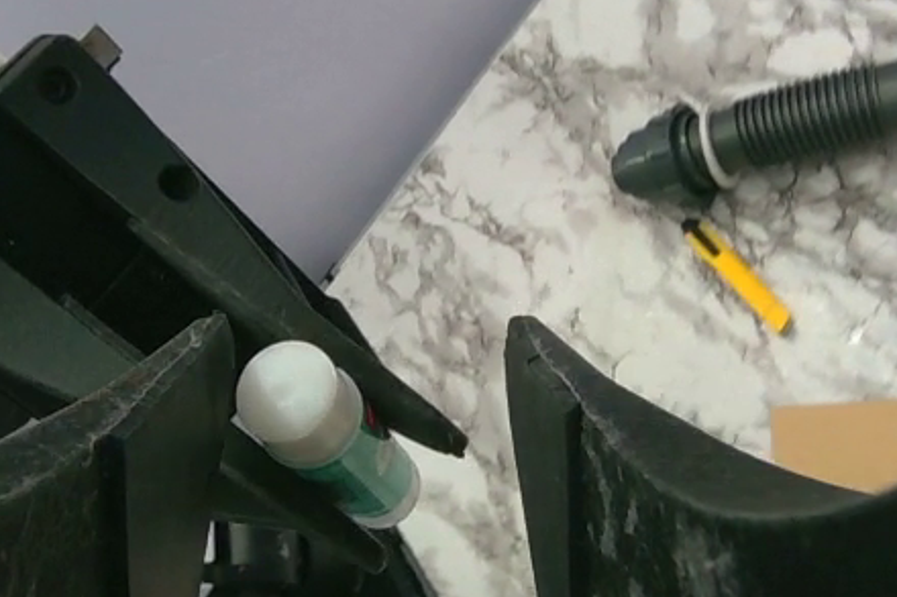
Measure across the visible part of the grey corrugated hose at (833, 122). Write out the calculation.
True size: about 4.8 cm
Endpoints: (822, 75), (841, 154)
Size in pixels = sqrt((841 - 822)^2 + (154 - 75)^2) = 81 px
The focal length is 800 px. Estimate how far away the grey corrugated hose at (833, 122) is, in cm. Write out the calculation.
Distance = focal length * true size / size in pixels = 800 * 4.8 / 81 = 47.4 cm
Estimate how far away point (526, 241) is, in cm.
64.0
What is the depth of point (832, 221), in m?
0.481
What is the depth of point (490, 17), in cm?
77.7
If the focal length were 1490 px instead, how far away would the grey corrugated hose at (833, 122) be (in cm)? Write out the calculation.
Distance = focal length * true size / size in pixels = 1490 * 4.8 / 81 = 88.3 cm
